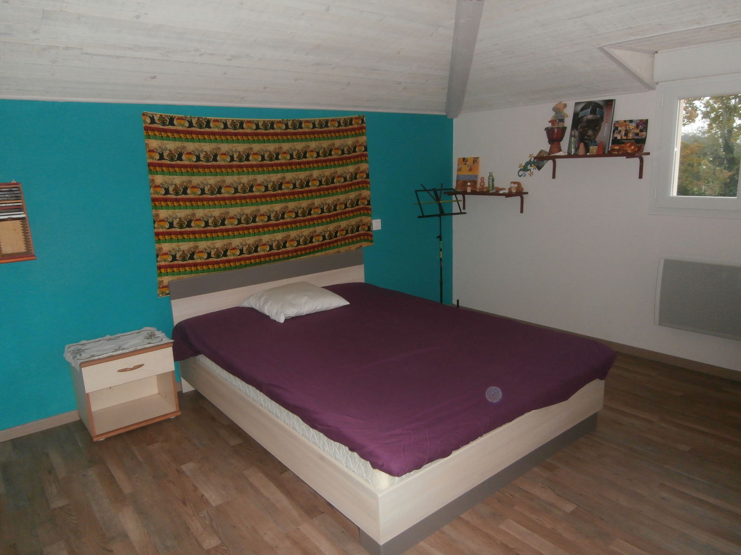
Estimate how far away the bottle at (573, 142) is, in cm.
353.7
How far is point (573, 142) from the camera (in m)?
3.504
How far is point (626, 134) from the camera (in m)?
3.315
